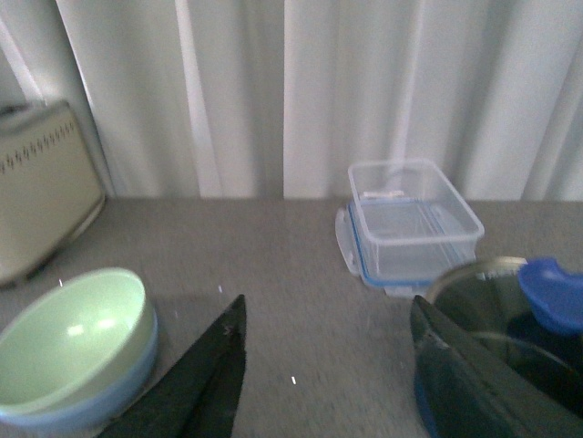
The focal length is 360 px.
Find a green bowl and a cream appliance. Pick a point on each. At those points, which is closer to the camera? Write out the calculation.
Green bowl: at (84, 333), depth ≈ 36.8 cm
Cream appliance: at (51, 191), depth ≈ 51.3 cm
Depths: 36.8 < 51.3
Closer: green bowl
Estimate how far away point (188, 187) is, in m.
0.66
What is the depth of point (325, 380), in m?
0.34
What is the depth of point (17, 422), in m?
0.26
